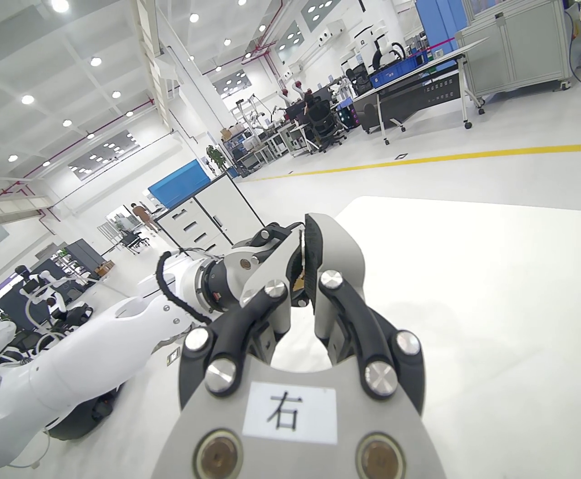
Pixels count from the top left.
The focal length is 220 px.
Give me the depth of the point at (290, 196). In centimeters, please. 320.6 cm
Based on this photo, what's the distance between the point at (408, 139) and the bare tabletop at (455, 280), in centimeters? 286.0 cm
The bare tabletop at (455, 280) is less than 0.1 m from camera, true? no
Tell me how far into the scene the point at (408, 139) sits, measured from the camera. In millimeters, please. 2632 mm
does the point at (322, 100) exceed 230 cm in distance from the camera yes
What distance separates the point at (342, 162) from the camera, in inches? 127.3 in
